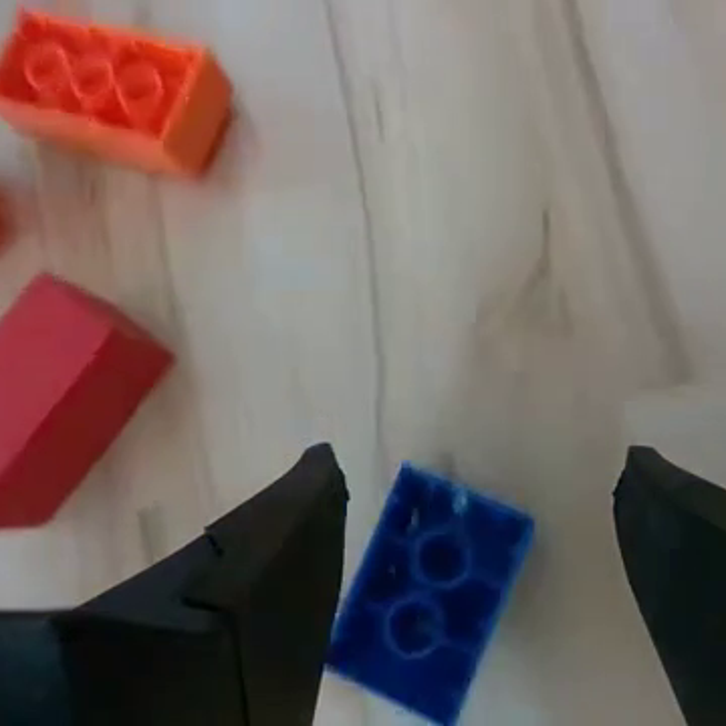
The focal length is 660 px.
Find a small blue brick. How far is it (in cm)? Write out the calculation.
Position in the image: (432, 593)
Edge pixels: (360, 565), (495, 623)
Span in the image = sqrt((495 - 360)^2 + (623 - 565)^2) = 147 px
Real span ≈ 3.2 cm
Distance from the camera = focal length * real span / span in the image = 660 * 3.2 / 147 = 14.4 cm
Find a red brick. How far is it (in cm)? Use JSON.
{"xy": [31, 404], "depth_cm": 15.7}
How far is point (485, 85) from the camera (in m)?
0.190
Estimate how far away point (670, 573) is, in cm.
8.6
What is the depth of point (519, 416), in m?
0.169
